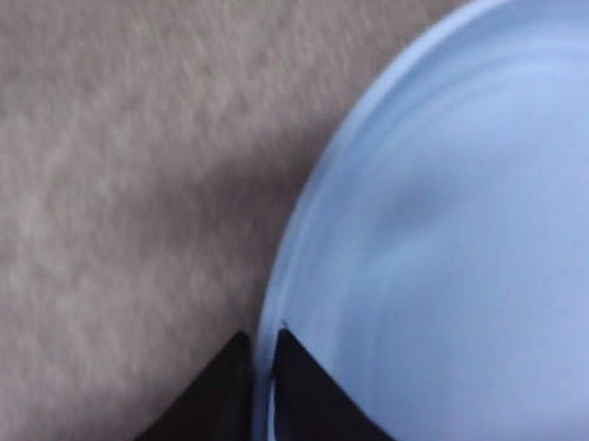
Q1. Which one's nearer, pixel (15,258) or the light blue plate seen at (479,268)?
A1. Pixel (15,258).

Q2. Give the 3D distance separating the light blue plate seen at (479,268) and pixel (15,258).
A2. 120 millimetres.

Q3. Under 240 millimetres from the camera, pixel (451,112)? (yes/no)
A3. Yes.

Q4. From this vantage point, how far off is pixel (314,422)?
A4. 84 millimetres.

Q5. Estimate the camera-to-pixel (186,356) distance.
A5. 141 millimetres.

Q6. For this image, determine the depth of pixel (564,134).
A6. 168 millimetres.

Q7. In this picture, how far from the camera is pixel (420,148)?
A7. 154 millimetres.

